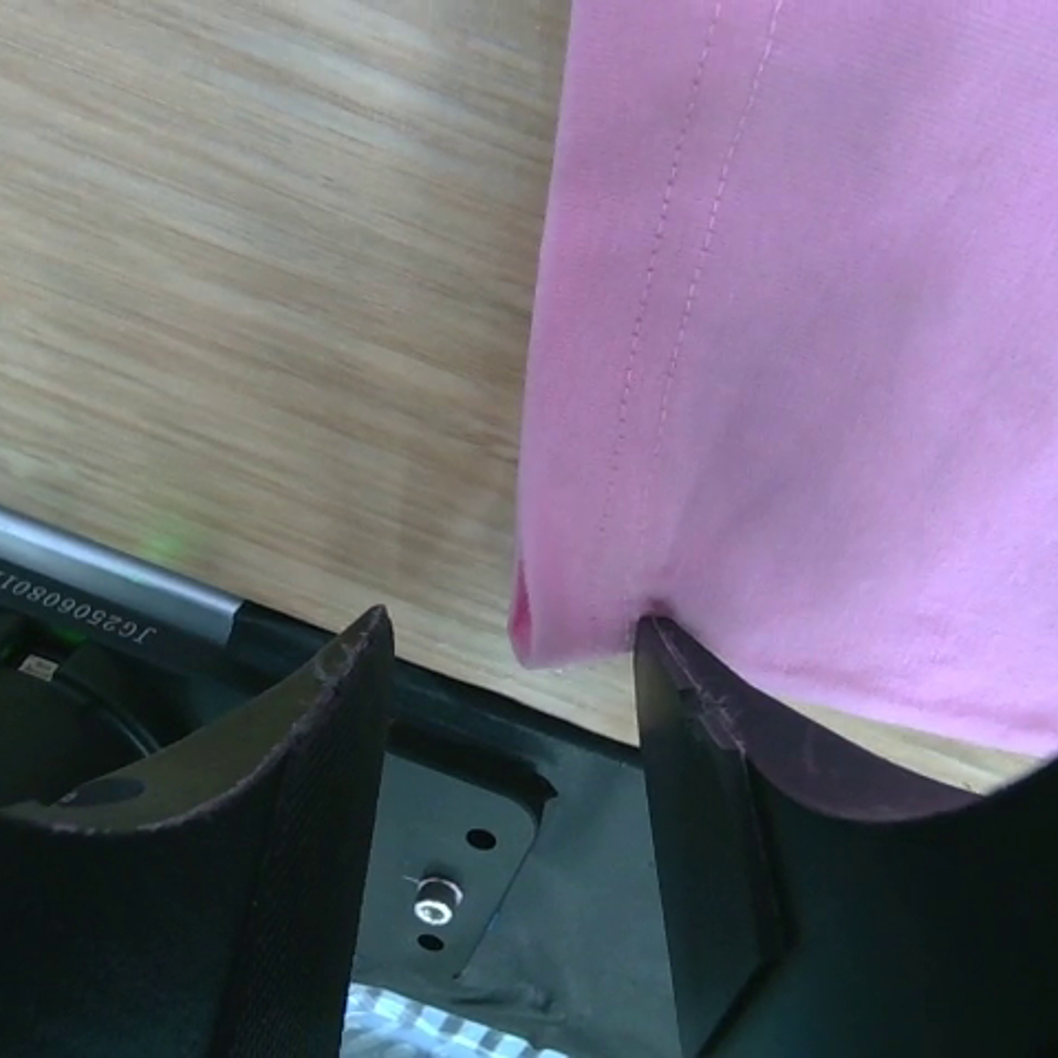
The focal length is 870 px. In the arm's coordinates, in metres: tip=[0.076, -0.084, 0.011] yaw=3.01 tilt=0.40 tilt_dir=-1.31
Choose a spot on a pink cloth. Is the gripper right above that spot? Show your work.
Pink cloth: pixel (884, 380)
Where the gripper would land: (522, 626)
Offset right in the image: about 0.052 m
Offset up in the image: about 0.048 m
Image right, in the arm's axes = (cos(yaw), sin(yaw)) = (cos(3.01), sin(3.01)) = (-0.991, 0.131)
Image up, in the arm's axes = (-sin(yaw), cos(yaw)) = (-0.131, -0.991)
Move = offset right * image right + offset up * image up = 0.052 * (-0.991, 0.131) + 0.048 * (-0.131, -0.991) = (-0.058, -0.041) m
Goal = tip + move = (0.076, -0.084) + (-0.058, -0.041) = (0.018, -0.125) m
Length of the move = sqrt((-0.058)^2 + (-0.041)^2) = 0.071 m
Lined up (within 0.02 m)? 0.071 >= 0.02, so no
